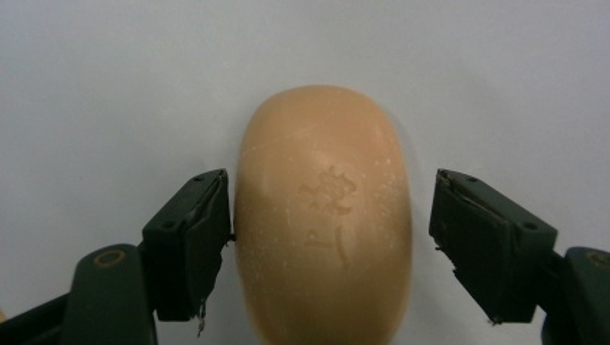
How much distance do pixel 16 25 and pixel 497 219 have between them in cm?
18.3

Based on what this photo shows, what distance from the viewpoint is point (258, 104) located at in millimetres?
126

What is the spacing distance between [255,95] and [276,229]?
0.067m

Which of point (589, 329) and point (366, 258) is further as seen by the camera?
point (366, 258)

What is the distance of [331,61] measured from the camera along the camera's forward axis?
0.129 m

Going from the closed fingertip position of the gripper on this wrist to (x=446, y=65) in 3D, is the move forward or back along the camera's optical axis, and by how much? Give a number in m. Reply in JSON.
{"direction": "forward", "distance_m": 0.018}

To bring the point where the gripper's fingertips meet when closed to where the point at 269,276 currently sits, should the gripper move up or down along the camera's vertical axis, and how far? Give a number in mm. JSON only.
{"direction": "down", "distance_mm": 20}

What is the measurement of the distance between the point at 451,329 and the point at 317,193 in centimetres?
8.6

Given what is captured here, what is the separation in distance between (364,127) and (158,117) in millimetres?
83

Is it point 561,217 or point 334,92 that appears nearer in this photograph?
point 334,92

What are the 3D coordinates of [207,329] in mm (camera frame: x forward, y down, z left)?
(117, 60, 36)

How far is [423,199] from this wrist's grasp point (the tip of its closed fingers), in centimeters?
4.1

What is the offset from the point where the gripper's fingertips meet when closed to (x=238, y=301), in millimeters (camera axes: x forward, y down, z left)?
(6, 43, 34)

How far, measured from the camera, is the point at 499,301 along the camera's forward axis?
0.068 m

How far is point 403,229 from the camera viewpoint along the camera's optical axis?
8.4cm

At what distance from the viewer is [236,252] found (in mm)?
88

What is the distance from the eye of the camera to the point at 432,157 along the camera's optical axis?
12.6 cm

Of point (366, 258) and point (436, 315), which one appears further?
point (436, 315)

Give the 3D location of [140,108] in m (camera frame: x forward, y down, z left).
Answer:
(0.124, -0.025, 0.065)

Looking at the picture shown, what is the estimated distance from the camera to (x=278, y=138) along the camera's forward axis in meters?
0.084

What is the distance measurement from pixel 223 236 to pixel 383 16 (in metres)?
0.110

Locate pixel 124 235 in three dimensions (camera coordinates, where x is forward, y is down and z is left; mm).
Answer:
(119, 24, 69)

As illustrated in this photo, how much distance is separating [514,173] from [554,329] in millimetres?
80

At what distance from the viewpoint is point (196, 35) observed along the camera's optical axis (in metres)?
0.128

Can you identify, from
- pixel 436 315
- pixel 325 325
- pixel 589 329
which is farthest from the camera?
pixel 436 315

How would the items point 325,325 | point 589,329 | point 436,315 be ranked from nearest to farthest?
point 589,329, point 325,325, point 436,315

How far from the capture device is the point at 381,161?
0.085m
